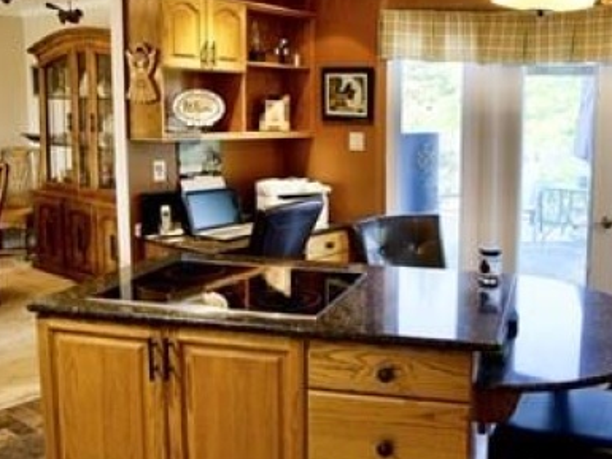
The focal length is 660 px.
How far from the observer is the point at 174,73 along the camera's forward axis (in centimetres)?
402

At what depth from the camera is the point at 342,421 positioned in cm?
198

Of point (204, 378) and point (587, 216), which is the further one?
point (587, 216)

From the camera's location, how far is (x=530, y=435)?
200cm

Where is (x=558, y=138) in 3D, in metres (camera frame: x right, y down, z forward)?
(1.42, -0.51, 3.50)

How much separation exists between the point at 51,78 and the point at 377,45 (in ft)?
11.0

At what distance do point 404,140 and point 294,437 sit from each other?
2476 mm

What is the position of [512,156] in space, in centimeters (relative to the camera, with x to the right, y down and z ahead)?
(121, -43, 370)

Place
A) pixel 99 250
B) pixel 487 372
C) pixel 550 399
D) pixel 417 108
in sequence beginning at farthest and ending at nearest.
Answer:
pixel 99 250, pixel 417 108, pixel 550 399, pixel 487 372

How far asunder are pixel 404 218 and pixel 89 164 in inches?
130

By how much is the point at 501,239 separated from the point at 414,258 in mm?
863

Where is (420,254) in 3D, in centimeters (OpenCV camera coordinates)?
(57, 13, 323)

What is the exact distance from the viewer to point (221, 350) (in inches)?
81.1

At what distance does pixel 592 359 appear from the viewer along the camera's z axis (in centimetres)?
180

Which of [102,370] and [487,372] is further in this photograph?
[102,370]

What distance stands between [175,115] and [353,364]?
246cm

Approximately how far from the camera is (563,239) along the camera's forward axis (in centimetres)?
360

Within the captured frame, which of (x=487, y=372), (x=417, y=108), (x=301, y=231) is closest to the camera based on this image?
(x=487, y=372)

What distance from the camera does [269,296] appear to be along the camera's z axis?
2.27 metres

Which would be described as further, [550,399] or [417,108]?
[417,108]

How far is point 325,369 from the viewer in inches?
77.3

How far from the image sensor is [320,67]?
4304 millimetres

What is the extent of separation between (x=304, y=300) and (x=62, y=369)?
0.74 meters
